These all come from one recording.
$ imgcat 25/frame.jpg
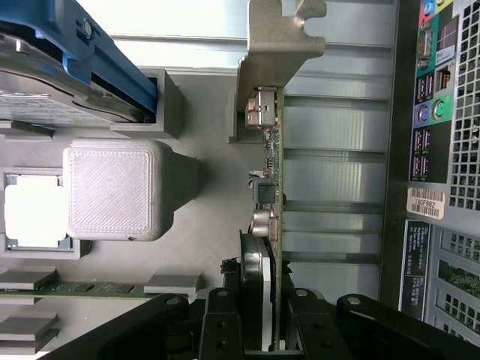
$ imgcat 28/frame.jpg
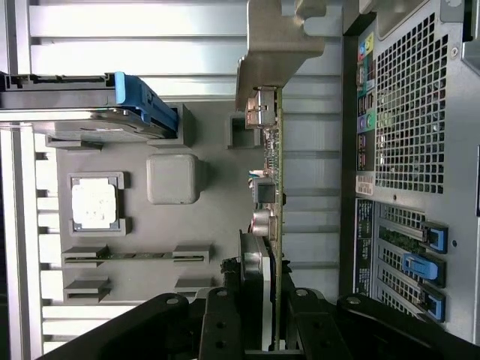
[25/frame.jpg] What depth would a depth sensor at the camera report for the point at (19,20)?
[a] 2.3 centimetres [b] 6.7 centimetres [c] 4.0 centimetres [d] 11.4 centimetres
b

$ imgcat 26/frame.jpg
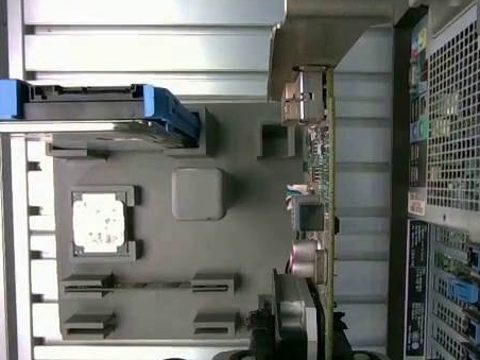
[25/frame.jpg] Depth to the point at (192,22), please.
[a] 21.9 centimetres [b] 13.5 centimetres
a

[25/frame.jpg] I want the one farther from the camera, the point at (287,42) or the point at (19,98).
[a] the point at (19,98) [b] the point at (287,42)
a

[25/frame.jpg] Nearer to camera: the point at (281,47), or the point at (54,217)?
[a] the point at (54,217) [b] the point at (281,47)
b

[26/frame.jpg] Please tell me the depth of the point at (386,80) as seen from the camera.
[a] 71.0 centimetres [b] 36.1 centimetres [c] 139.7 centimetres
b

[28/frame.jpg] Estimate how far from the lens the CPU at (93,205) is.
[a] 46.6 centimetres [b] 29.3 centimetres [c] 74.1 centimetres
b

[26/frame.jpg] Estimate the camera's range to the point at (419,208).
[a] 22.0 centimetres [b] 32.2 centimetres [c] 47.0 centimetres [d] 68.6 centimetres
b

